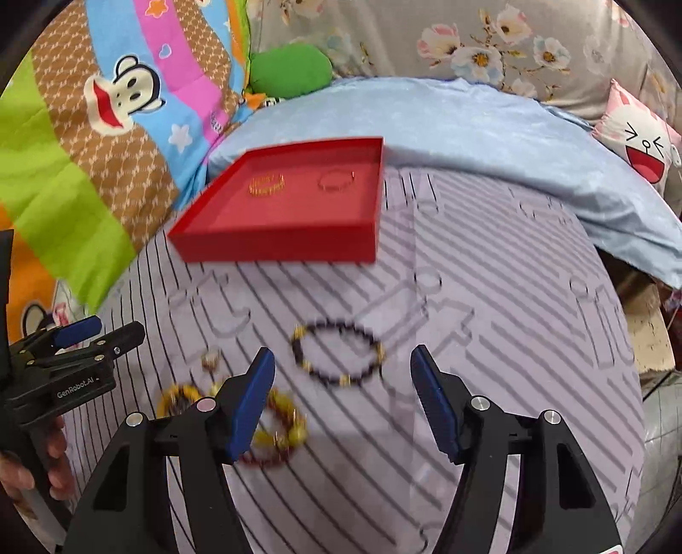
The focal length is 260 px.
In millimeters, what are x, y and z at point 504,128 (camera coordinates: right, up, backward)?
(363, 354, -430)

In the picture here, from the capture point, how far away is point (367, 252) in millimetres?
238

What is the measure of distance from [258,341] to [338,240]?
0.112 metres

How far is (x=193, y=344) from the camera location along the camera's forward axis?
0.706 feet

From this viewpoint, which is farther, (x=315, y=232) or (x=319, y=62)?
(x=319, y=62)

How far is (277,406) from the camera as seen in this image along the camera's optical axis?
0.564 feet

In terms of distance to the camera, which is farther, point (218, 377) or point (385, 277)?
point (385, 277)

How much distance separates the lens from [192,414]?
67 millimetres

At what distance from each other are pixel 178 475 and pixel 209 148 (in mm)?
583

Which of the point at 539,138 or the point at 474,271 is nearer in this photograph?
the point at 474,271

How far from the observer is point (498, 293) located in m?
0.210

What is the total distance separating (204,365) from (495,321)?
25.1 cm

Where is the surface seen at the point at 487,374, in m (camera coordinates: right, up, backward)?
(0.107, -0.065, -0.166)

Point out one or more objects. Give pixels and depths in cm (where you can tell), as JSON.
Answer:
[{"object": "shallow red tray", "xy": [277, 243], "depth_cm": 24.5}, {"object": "dark beaded bracelet", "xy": [337, 354]}]

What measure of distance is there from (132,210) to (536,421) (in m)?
0.508

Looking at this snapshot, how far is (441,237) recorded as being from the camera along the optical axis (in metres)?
0.264

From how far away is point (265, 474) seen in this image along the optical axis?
0.141 meters

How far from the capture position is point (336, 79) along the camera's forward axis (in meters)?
0.884
